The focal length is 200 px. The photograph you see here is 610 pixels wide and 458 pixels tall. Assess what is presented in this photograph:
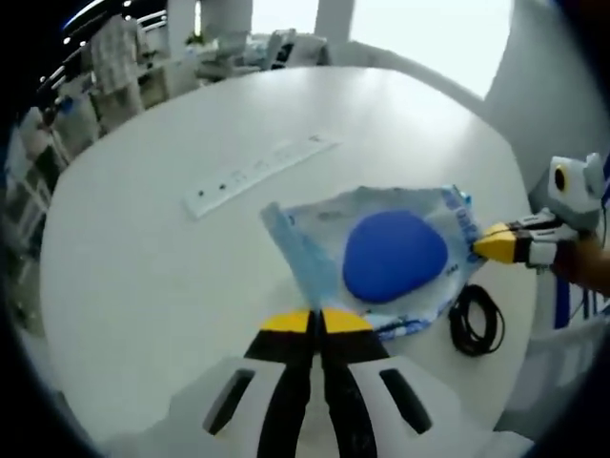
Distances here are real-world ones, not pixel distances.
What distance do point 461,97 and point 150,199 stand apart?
7.820ft

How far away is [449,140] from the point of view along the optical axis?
19.84 inches

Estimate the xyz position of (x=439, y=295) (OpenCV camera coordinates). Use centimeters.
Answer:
(11.1, 6.1, 14.3)

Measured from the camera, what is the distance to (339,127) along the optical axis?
1.364 feet

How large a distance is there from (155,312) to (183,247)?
0.293 ft

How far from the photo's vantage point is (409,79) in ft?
3.696

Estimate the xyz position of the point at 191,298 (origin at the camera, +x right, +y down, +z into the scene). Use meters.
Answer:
(-0.132, 0.079, 0.181)

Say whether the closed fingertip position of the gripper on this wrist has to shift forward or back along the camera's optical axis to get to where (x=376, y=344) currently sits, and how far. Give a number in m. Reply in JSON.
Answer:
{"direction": "back", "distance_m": 0.051}

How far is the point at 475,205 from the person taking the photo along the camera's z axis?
1.099 ft

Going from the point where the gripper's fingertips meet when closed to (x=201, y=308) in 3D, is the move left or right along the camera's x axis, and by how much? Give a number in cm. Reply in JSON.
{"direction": "left", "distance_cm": 11.5}

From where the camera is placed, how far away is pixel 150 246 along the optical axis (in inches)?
8.00

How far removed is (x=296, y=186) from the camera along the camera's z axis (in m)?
0.292

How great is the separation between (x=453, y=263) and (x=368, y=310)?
105 mm

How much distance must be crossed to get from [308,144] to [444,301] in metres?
0.331

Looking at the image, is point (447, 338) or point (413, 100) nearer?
point (447, 338)

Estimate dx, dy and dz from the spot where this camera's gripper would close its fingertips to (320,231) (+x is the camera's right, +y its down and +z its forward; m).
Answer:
(0.009, -0.046, 0.026)

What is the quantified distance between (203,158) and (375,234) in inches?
12.24

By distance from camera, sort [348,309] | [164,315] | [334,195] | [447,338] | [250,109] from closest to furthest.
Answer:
1. [348,309]
2. [164,315]
3. [447,338]
4. [334,195]
5. [250,109]

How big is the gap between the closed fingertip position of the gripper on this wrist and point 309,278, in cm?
1.7

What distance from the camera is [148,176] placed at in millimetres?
270

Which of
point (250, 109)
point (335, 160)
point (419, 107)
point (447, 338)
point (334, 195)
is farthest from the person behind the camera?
point (419, 107)

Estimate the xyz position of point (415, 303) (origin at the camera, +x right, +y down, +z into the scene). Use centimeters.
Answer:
(8.1, 6.2, 13.7)

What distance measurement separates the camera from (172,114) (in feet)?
1.340

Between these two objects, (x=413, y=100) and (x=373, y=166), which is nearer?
(x=373, y=166)

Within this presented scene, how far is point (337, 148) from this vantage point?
1.193ft

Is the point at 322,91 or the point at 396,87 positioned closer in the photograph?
the point at 322,91

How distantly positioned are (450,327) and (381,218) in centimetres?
18.5
